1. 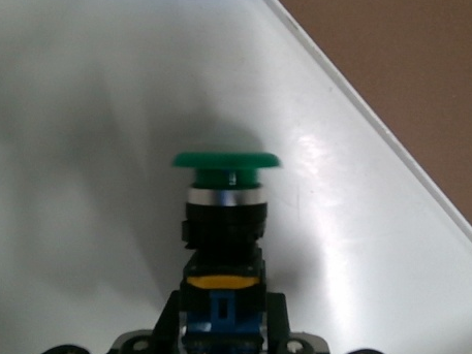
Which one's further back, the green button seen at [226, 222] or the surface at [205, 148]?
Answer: surface at [205, 148]
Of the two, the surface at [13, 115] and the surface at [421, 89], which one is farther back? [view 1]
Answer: surface at [421, 89]
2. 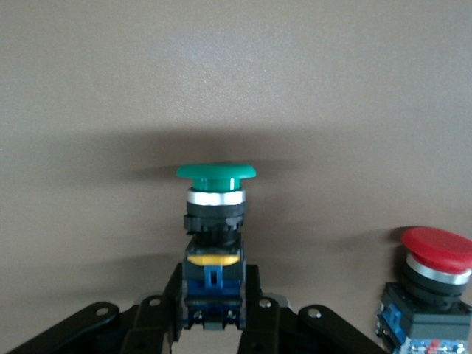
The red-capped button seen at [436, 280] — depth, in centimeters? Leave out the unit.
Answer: 14.8
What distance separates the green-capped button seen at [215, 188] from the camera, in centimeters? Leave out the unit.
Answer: 12.5
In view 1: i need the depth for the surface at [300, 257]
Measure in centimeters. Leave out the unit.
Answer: 16.9
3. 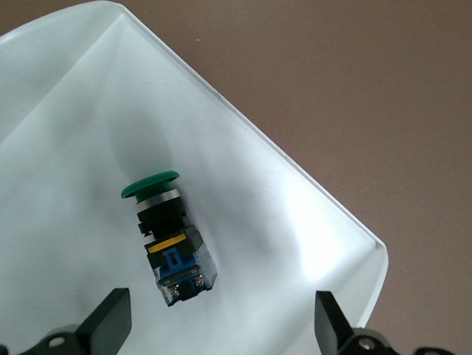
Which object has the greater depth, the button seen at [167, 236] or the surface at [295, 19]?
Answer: surface at [295, 19]
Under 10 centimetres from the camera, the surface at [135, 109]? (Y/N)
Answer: N
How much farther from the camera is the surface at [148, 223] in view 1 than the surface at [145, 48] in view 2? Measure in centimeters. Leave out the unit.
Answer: 2.4
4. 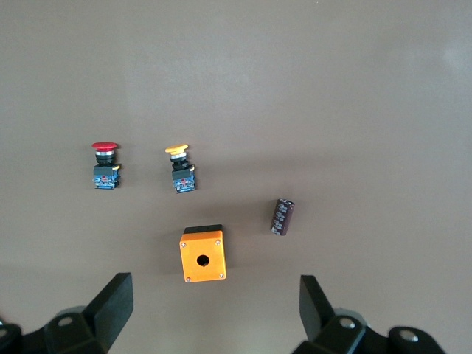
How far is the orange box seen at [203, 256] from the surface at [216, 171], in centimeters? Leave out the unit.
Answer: 15.1
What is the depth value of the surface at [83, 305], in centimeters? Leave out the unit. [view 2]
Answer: 17.4
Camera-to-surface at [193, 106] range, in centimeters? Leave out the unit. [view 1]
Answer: 16.4
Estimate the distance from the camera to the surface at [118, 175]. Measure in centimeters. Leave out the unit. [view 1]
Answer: 16.7
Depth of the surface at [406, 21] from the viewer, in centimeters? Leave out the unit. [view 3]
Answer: 28.5
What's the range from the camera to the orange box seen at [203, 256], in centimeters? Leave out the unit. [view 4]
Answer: 49.8
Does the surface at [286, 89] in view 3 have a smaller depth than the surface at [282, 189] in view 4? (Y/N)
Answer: Y
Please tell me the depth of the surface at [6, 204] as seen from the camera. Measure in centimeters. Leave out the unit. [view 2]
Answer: 15.9
